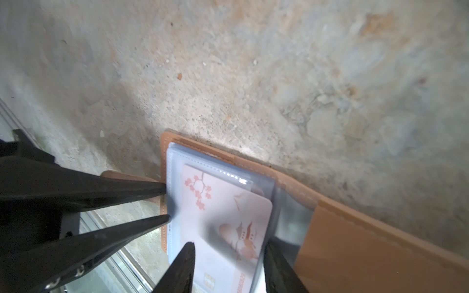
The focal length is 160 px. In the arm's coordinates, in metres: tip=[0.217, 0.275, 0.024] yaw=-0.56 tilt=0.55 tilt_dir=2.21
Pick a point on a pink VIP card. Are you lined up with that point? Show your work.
Pink VIP card: pixel (218, 202)
Going straight down, the gripper lands at: (233, 241)
Offset right in the image ≈ -0.011 m
Offset up in the image ≈ 0.021 m
Image right, in the arm's axes = (cos(yaw), sin(yaw)) = (cos(-0.56), sin(-0.56)) = (0.847, -0.531)
Image up, in the arm's axes = (-sin(yaw), cos(yaw)) = (0.531, 0.847)
Move = offset right × image right + offset up × image up = -0.011 × (0.847, -0.531) + 0.021 × (0.531, 0.847) = (0.002, 0.024) m
Target = tip + move = (0.217, 0.275) + (0.002, 0.024) = (0.219, 0.299) m
Distance to move = √(0.002² + 0.024²) = 0.024 m
Lined up (within 0.02 m)? 0.024 ≥ 0.02, so no
